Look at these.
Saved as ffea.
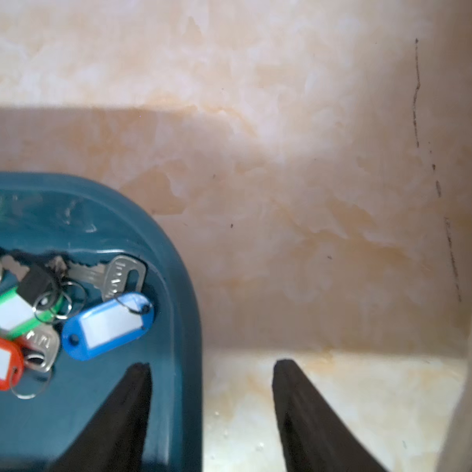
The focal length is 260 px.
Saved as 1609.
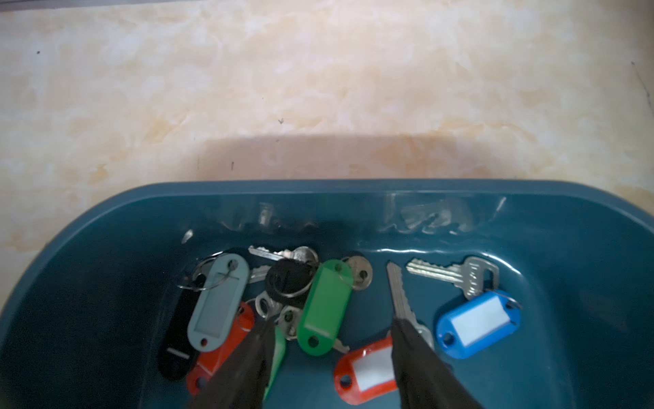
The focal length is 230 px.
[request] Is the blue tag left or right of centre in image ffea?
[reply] left
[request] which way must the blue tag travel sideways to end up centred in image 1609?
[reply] left
